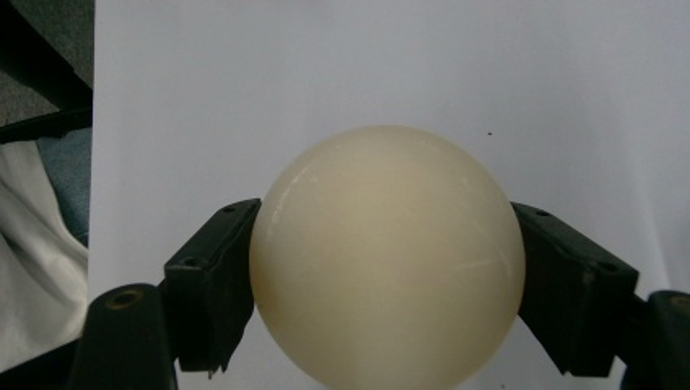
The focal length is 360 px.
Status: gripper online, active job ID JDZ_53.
Query: the depth at the spot at 689,229? In centimetres, please.
Result: roughly 13.4 cm
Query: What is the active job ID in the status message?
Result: JDZ_53
Query: Which is the far one, the spot at 46,234 or the spot at 217,78?
Result: the spot at 46,234
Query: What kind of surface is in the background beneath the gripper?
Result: A plain white surface
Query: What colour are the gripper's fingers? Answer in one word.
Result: Black
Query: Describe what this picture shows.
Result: A smooth, cream-coloured ball is held between the two dark fingers of a gripper above a plain white surface.
